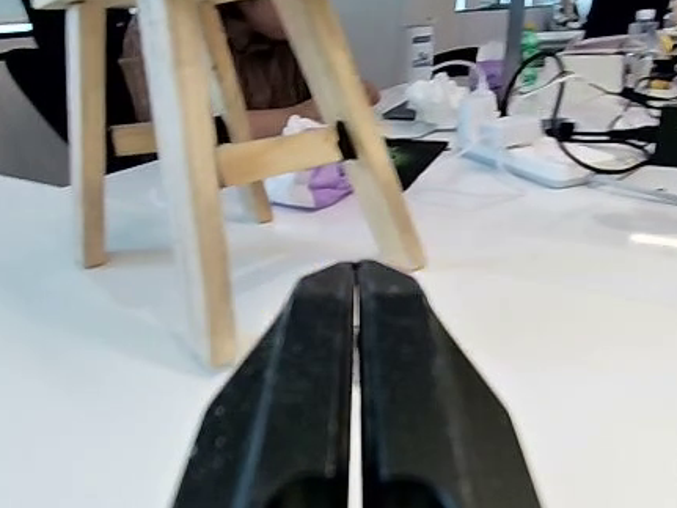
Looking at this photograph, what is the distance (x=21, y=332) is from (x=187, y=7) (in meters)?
0.25

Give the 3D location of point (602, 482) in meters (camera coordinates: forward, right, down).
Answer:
(0.198, 0.110, 0.095)

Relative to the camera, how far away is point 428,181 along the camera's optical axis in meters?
0.60

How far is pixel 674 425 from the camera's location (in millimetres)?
222

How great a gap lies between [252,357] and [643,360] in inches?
10.73

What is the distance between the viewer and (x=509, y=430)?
6.1cm

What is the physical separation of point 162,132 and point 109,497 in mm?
179

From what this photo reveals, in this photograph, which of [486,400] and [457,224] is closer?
[486,400]

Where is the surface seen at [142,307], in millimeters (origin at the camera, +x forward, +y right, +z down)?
(357, -147, 40)

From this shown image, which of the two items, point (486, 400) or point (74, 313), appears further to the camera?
point (74, 313)

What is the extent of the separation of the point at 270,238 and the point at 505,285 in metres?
0.22

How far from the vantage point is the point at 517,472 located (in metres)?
0.06

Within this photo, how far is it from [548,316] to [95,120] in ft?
1.19

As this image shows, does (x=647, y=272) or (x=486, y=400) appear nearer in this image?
(x=486, y=400)

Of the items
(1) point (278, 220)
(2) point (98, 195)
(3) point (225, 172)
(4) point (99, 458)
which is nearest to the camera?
(4) point (99, 458)

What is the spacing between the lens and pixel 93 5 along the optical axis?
0.34m

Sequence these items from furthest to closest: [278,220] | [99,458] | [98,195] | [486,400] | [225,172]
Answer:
[278,220], [98,195], [225,172], [99,458], [486,400]

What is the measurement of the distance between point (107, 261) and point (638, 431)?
1.370ft

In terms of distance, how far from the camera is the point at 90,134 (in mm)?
377

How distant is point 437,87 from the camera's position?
0.83m

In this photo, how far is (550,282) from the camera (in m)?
0.35

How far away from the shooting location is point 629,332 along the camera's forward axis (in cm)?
29.1

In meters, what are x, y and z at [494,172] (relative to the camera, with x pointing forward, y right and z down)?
(0.620, 0.202, -0.106)
